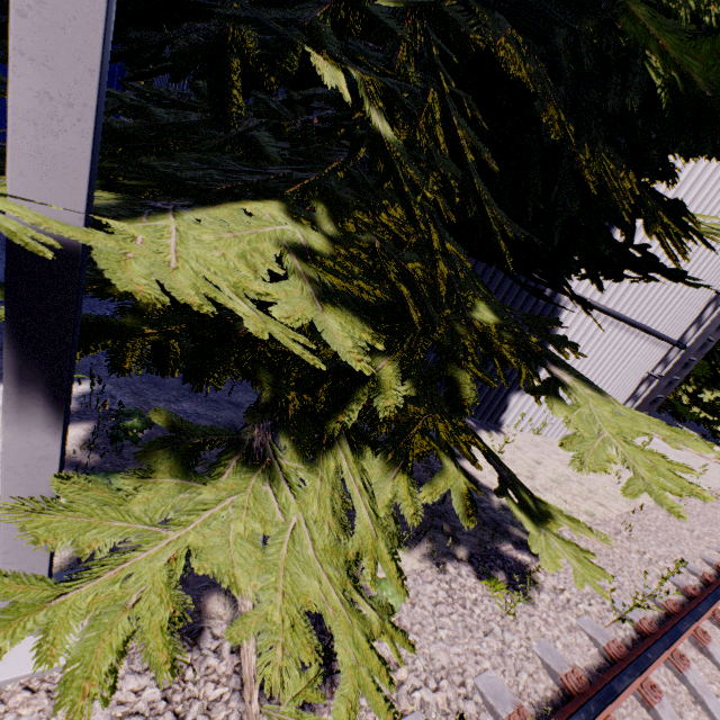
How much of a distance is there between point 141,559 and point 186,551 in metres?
0.16

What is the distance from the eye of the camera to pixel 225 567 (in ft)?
4.93

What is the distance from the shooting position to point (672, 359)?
857cm

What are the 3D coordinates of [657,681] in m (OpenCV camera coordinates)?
(2.71, 2.92, 3.28)

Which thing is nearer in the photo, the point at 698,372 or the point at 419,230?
the point at 419,230

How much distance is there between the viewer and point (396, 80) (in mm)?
2318

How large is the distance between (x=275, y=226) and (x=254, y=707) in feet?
6.44

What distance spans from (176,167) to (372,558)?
2.88 meters

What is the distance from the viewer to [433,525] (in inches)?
159

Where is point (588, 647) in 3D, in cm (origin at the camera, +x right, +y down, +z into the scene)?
(209, 262, 329)

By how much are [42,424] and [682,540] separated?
837 cm

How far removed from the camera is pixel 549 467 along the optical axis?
21.5 ft

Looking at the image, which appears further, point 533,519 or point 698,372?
point 698,372

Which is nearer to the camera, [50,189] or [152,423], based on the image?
[50,189]

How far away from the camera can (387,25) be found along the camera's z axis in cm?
240

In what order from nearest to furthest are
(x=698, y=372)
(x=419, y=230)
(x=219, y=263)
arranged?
(x=219, y=263)
(x=419, y=230)
(x=698, y=372)

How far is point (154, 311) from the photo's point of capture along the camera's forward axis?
7.40ft

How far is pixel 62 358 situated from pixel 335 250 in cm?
142

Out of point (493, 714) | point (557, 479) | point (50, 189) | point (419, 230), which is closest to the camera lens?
point (50, 189)

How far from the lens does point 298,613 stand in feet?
4.86

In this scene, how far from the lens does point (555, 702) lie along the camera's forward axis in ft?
8.97

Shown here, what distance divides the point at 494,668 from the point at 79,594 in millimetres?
2975

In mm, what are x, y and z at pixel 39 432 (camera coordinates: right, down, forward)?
(-1234, 280, 1388)
